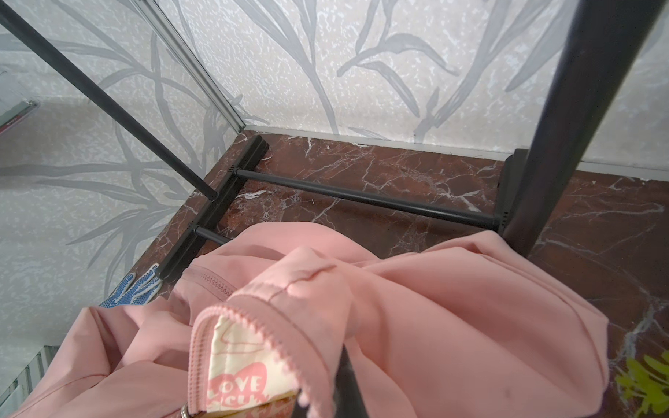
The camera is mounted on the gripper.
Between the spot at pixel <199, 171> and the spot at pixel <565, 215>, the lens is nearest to the spot at pixel <565, 215>.
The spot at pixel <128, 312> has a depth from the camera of 9 inches.
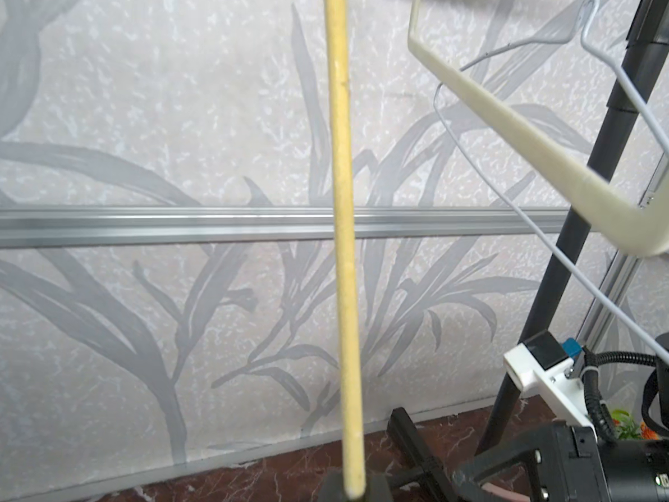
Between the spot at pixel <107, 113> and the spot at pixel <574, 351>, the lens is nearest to the spot at pixel <574, 351>.
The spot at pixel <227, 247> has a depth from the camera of 19 inches.
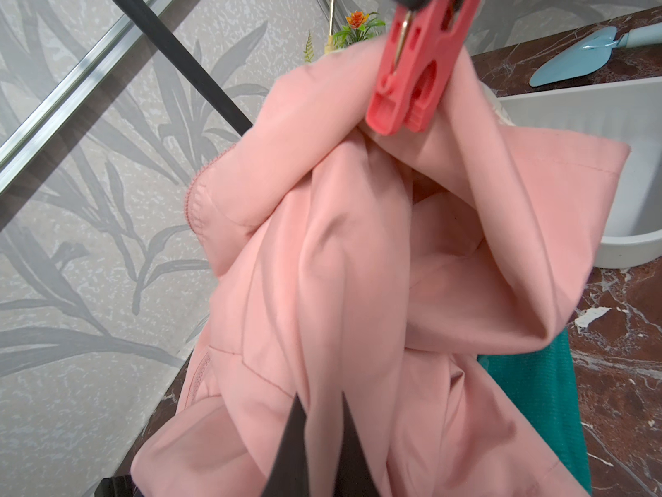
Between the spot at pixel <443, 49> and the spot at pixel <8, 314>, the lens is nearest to the spot at pixel <443, 49>.
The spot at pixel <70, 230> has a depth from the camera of 18 inches.
